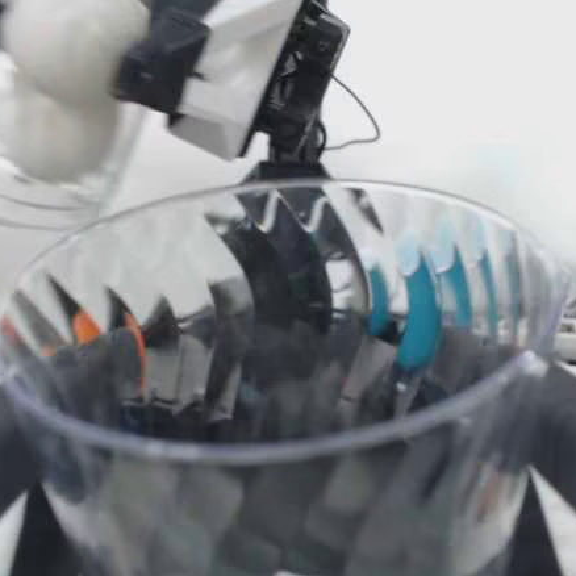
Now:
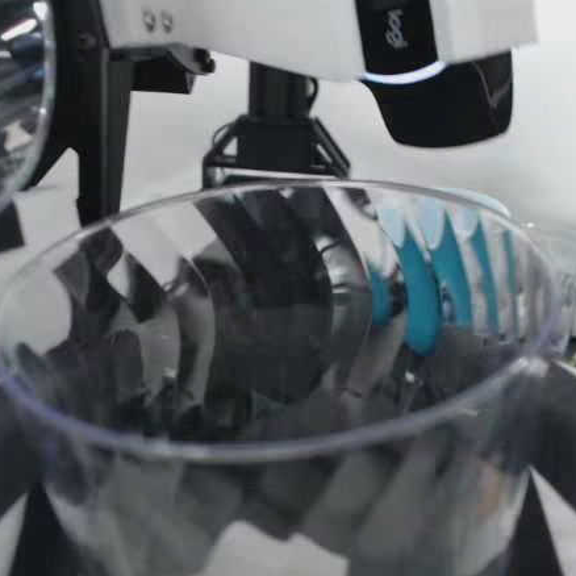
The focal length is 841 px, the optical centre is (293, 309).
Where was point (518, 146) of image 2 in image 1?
[503, 194]
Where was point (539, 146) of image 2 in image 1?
[522, 194]
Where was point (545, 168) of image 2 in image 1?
[528, 213]
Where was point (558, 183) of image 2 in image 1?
[540, 226]
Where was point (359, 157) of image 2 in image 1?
hidden
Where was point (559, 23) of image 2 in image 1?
[533, 86]
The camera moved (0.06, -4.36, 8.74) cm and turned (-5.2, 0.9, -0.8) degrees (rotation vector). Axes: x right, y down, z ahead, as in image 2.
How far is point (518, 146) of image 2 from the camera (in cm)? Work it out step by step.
Same point in image 1: (503, 194)
Lens distortion: small
Corrected for the turn = (503, 194) rotated by (5.2, -0.9, 0.8) degrees = (495, 119)
Disparity in y = 119 - 146 = -27 px
Pixels from centre = 119 - 309 = -190 px
Depth = (focal length * move down - pixels from centre * move ahead) / disparity = (841 * (-4.36) - (-190) * 8.74) / (-27) = (-3666.76 - (-1660.6)) / (-27) = -2006.16 / (-27) = 74.3 cm
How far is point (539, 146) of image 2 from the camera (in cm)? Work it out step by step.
Same point in image 1: (522, 194)
Lens distortion: small
Corrected for the turn = (522, 194) rotated by (5.2, -0.9, 0.8) degrees = (514, 119)
Disparity in y = 119 - 146 = -27 px
Pixels from centre = 119 - 309 = -190 px
Depth = (focal length * move down - pixels from centre * move ahead) / disparity = (841 * (-4.36) - (-190) * 8.74) / (-27) = (-3666.76 - (-1660.6)) / (-27) = -2006.16 / (-27) = 74.3 cm
